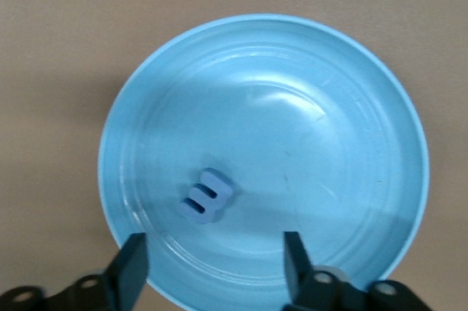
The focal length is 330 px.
The alignment correction needed for the blue plate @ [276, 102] in the tool frame is 3.6 cm right and 7.2 cm up.
Along the tool axis, the blue plate sits beyond the tool tip by 4.5 cm.
